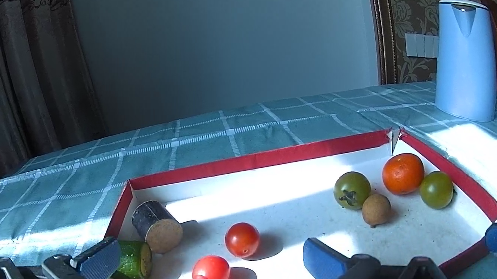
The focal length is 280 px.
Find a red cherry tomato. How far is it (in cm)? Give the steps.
Position in the image: (211, 269)
Endpoints: (192, 274), (229, 274)
Size in pixels = 229 - 192 = 37 px
Real size ~ 2.4 cm
Depth = focal length * real size / size in pixels = 280 * 2.4 / 37 = 18.2 cm
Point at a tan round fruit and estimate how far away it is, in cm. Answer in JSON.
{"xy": [375, 207], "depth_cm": 19.5}
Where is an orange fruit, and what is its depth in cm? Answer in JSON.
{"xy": [402, 175], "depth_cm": 21.3}
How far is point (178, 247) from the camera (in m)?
0.23
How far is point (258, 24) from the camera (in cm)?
97.1
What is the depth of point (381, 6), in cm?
73.1
